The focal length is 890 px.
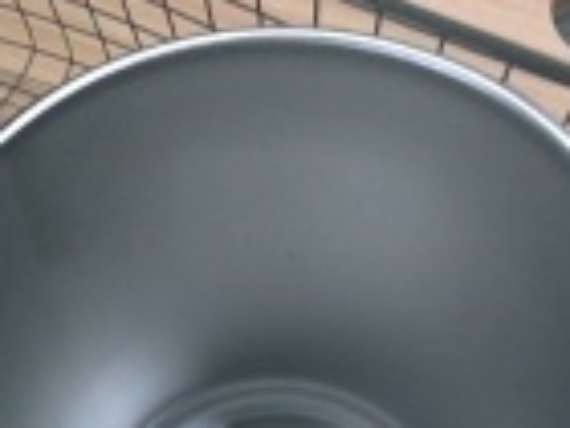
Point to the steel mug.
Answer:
(270, 385)

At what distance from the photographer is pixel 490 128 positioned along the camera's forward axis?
0.384 feet

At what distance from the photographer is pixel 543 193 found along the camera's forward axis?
0.376 feet

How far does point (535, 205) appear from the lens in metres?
0.12

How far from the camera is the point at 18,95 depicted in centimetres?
25.4
